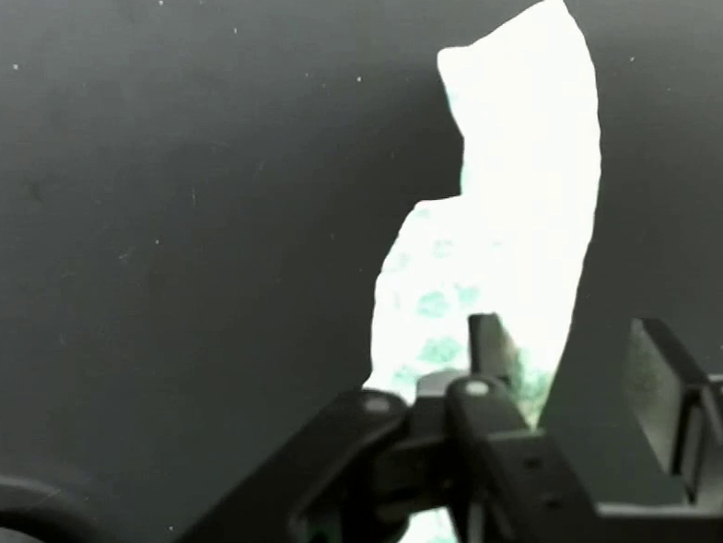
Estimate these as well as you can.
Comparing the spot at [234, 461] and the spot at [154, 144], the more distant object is the spot at [234, 461].
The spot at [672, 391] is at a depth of 13.5 centimetres.
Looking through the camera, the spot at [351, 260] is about 33.1 centimetres away.
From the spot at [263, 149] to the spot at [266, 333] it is 9.5 centimetres.
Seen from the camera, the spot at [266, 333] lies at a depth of 35.0 centimetres.
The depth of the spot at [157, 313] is 34.5 centimetres.
